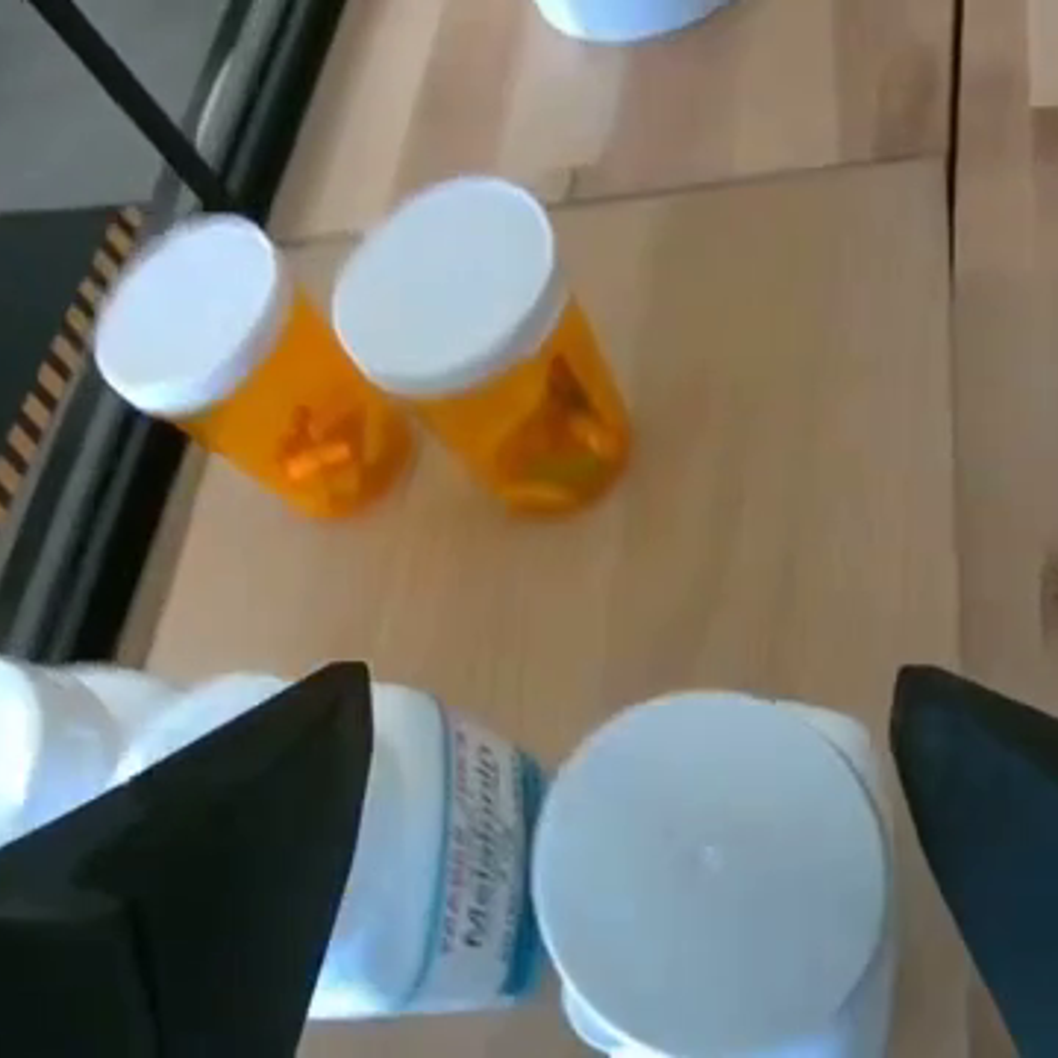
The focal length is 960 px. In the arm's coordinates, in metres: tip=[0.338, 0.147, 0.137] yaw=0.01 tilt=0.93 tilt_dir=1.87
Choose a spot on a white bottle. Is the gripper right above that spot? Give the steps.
White bottle: at (718, 865)
Going straight down, the gripper lands at: (643, 711)
Offset right in the image ≈ 0.008 m
Offset up in the image ≈ -0.018 m
Image right, in the arm's axes = (cos(yaw), sin(yaw)) = (cos(0.01), sin(0.01)) = (1.000, 0.010)
Image up, in the arm's axes = (-sin(yaw), cos(yaw)) = (-0.010, 1.000)
Move = offset right × image right + offset up × image up = 0.008 × (1.000, 0.010) + (-0.018) × (-0.010, 1.000) = (0.008, -0.018) m
Target = tip + move = (0.338, 0.147) + (0.008, -0.018) = (0.346, 0.129) m
Length of the move = √(0.008² + (-0.018)²) = 0.01970 m
Lined up (within 0.02 m)? 0.01970 < 0.02, so yes
